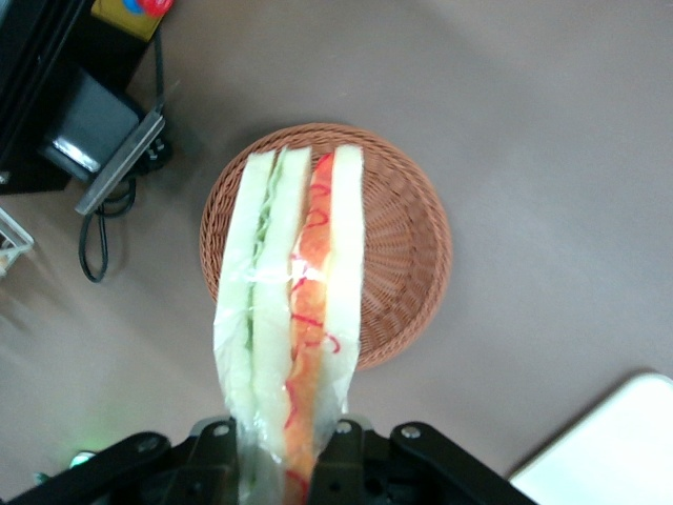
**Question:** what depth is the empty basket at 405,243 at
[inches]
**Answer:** 19.5 in

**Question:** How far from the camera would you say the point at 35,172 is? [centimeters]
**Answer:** 48.6 cm

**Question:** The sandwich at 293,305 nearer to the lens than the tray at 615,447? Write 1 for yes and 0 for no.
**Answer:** 1

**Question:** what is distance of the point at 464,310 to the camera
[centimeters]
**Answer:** 51.9 cm

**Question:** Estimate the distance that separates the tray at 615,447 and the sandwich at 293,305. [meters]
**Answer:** 0.593 m

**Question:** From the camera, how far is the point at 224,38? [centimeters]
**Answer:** 48.4 cm

